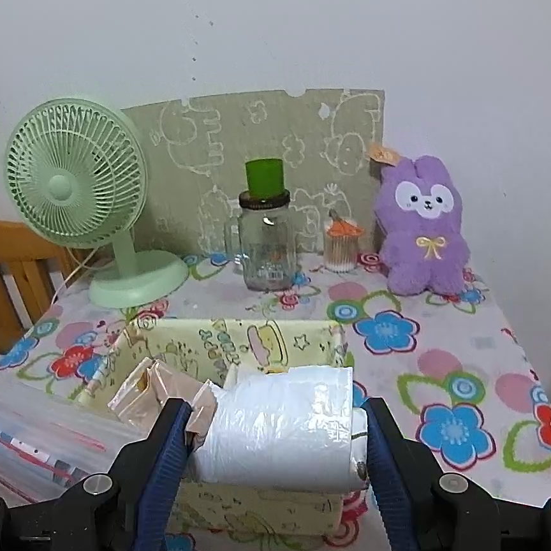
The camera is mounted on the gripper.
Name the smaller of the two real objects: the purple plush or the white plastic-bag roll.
white plastic-bag roll
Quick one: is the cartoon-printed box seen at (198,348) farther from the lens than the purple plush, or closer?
closer
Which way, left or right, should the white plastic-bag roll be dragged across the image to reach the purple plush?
right
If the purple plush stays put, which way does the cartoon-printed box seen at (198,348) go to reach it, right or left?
right
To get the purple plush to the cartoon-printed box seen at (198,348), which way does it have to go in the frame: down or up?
down
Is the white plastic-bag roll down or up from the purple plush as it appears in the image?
down
